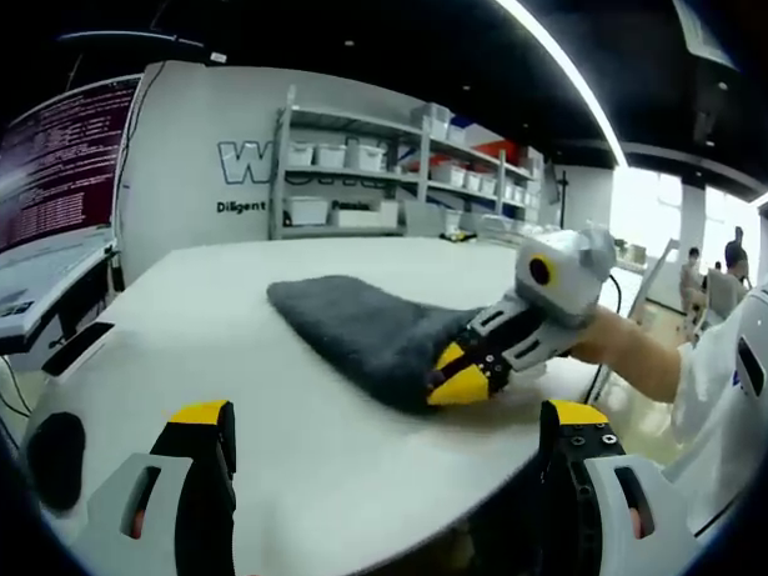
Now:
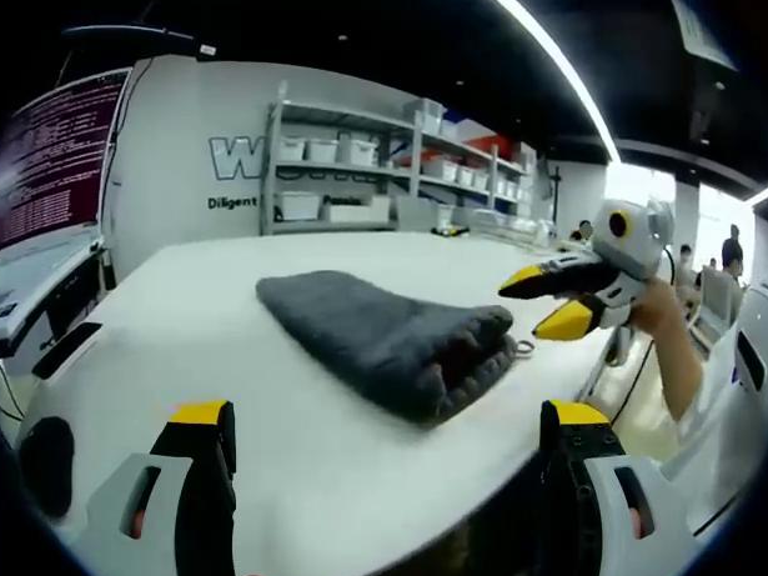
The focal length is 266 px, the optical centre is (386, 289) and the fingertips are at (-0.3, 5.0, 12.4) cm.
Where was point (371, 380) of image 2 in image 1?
[379, 381]
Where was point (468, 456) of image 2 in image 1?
[471, 454]
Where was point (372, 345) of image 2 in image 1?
[381, 348]
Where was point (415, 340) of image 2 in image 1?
[421, 343]
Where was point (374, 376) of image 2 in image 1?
[382, 378]
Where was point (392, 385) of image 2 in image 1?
[399, 386]
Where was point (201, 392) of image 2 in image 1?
[207, 393]
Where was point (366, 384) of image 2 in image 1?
[374, 385]
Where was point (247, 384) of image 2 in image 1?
[255, 385]
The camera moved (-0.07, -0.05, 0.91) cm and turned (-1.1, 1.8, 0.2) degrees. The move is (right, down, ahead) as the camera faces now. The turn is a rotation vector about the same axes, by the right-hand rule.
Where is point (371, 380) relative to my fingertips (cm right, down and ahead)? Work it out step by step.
Match in image 1: (379, 381)
Lens distortion: small
With the camera's turn undone = (379, 381) rotated by (1.1, -1.8, -0.2) degrees = (371, 375)
Parallax in y = 375 - 380 = -5 px, too small to triangulate
Depth by eye ≈ 20.7 cm
Right of the camera ≈ -1.2 cm
Down from the camera ≈ 7.4 cm
From the fingertips = (right, down, depth) - fingertips = (-1.2, 7.4, 20.7) - (-0.3, 5.0, 12.4) = (-0.9, 2.4, 8.3) cm
Would the fingertips close on that exact spot? no
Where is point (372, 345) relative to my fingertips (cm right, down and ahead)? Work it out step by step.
Match in image 1: (381, 348)
Lens distortion: small
With the camera's turn undone = (381, 348) rotated by (1.1, -1.8, -0.2) degrees = (373, 343)
Parallax in y = 343 - 345 = -2 px, too small to triangulate
Depth by eye ≈ 23.2 cm
Right of the camera = (x - centre x) · depth / focal length = (372 - 386) · 23.2 / 266 = -1.2 cm
Down from the camera = (y - centre y) · depth / focal length = (345 - 289) · 23.2 / 266 = 4.9 cm
From the fingertips = (right, down, depth) - fingertips = (-1.2, 4.9, 23.2) - (-0.3, 5.0, 12.4) = (-0.9, -0.1, 10.8) cm
Would the fingertips close on that exact spot? no
